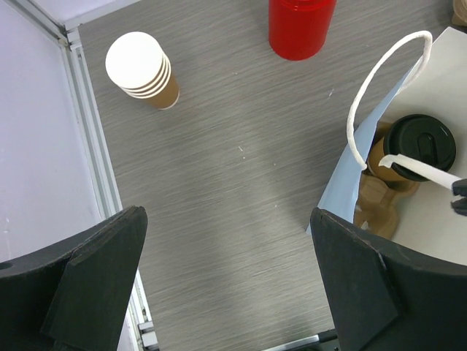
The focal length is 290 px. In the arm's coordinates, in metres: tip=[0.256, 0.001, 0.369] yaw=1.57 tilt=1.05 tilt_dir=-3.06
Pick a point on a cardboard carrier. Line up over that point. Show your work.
Cardboard carrier: pixel (376, 208)
Where the gripper would land: (260, 220)
Offset right in the picture ≈ 0.183 m
Offset up in the picture ≈ 0.016 m
Picture right, in the arm's axes = (cos(yaw), sin(yaw)) = (cos(1.57), sin(1.57)) = (0.001, 1.000)
Picture up, in the arm's axes = (-sin(yaw), cos(yaw)) = (-1.000, 0.001)
Move = offset right · picture right + offset up · picture up = 0.183 · (0.001, 1.000) + 0.016 · (-1.000, 0.001) = (-0.016, 0.183) m
Goal = tip + move = (0.256, 0.001) + (-0.016, 0.183) = (0.240, 0.184) m
Length of the move = √((-0.016)² + 0.183²) = 0.184 m
Lined up before the move (within 0.02 m)? 0.184 ≥ 0.02, so no
